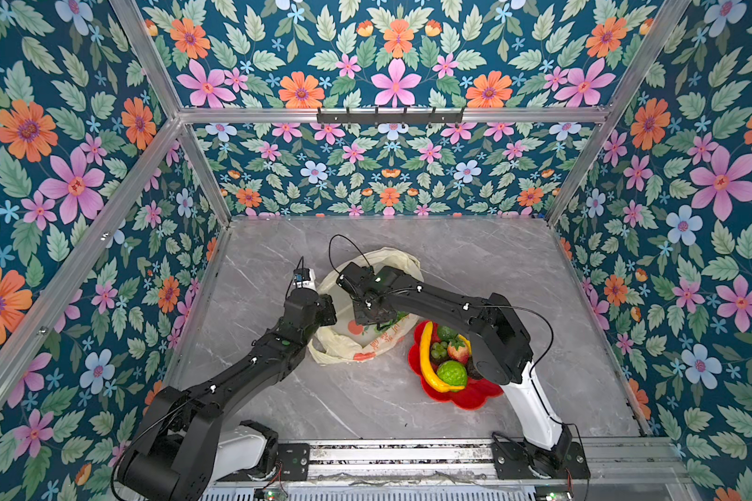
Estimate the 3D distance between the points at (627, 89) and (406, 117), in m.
0.570
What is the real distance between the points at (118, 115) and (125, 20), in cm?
21.0
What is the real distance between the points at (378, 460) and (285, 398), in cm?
26.4
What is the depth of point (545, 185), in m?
1.168
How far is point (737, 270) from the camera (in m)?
0.646
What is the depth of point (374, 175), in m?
1.141
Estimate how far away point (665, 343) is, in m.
0.811
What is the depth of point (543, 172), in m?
1.125
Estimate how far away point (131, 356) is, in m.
0.814
